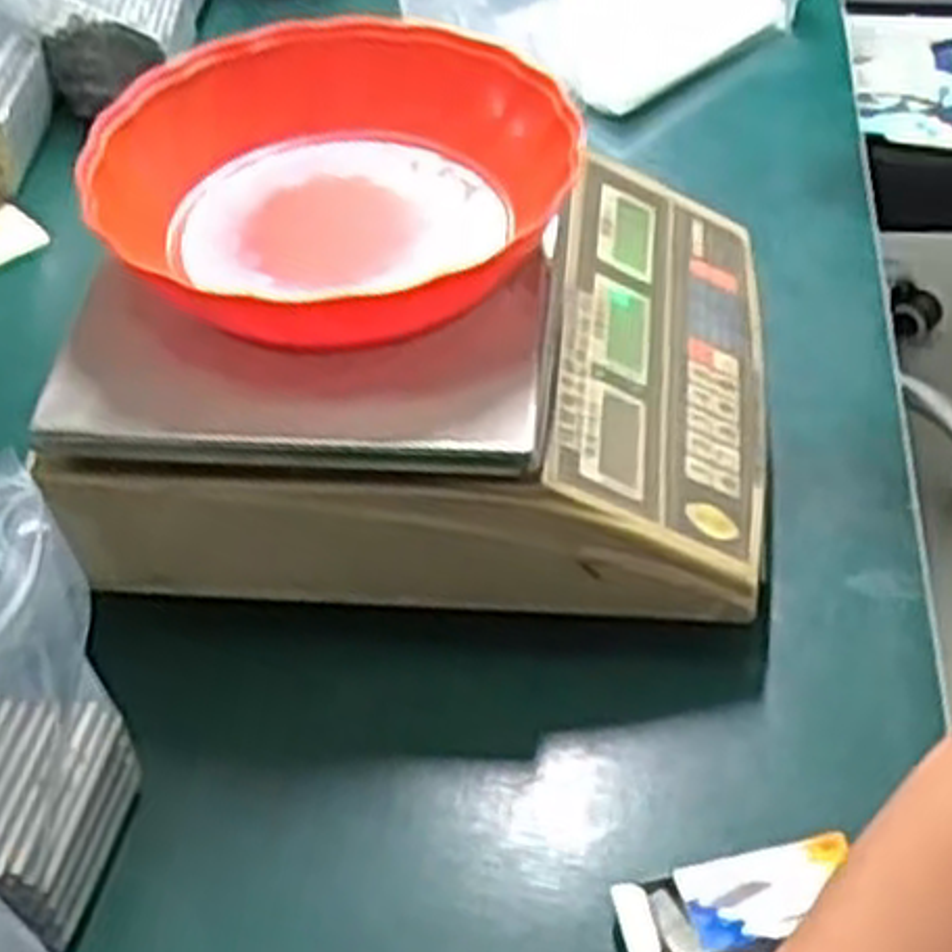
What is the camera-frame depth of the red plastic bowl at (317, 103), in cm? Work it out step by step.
Opposite edges: (74, 182), (577, 182)
Physical size across the line of sight ≈ 21.8 cm
Size in the image = 577 − 74 = 503 px
Focal length ≈ 1550 px
Distance = focal length × physical size ÷ size in the image = 1550 × 21.8 ÷ 503 = 67.2 cm
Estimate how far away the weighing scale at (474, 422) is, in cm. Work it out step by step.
Opposite edges: (29, 422), (769, 458)
Physical size across the line of sight ≈ 34.9 cm
Size in the image = √((769 − 29)² + (458 − 422)²) = 741 px
Distance = focal length × physical size ÷ size in the image = 1550 × 34.9 ÷ 741 = 73.0 cm
